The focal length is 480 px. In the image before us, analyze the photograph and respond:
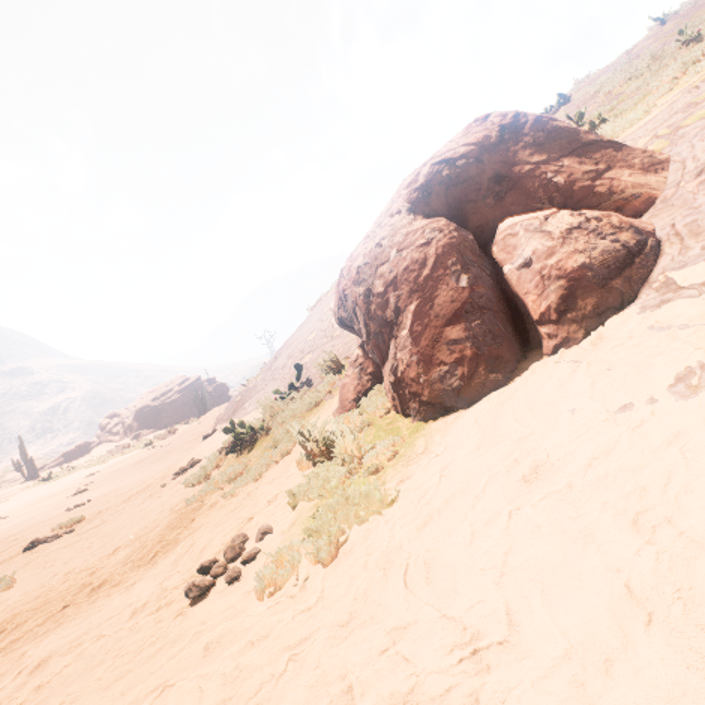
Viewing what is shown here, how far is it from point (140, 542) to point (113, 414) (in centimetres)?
5485

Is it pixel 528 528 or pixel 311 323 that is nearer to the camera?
pixel 528 528

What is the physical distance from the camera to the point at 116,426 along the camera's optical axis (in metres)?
52.3

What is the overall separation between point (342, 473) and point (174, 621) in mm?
1606

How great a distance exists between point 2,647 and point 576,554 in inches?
186

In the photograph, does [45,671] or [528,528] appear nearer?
[528,528]

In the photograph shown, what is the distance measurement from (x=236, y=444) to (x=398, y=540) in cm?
613

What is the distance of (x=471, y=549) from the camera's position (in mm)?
2302

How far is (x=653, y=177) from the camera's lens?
4.77 m

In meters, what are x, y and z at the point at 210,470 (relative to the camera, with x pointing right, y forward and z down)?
(-2.23, 7.53, 1.86)

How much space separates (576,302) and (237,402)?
16315 millimetres

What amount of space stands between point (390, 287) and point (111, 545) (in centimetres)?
508

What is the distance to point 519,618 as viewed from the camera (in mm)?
1776

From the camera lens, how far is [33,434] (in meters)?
75.9

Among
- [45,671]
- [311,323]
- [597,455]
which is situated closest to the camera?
[597,455]

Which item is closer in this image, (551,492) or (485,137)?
(551,492)

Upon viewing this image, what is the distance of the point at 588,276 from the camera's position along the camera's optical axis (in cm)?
379

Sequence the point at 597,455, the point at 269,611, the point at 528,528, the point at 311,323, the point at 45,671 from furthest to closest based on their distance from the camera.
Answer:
the point at 311,323
the point at 45,671
the point at 269,611
the point at 597,455
the point at 528,528

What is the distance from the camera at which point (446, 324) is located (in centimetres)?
420

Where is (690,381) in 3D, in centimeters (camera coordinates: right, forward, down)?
(178, 252, 16)

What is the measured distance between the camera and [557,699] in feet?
4.63

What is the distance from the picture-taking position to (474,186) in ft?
16.9

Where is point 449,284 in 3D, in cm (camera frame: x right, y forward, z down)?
(86, 426, -60)
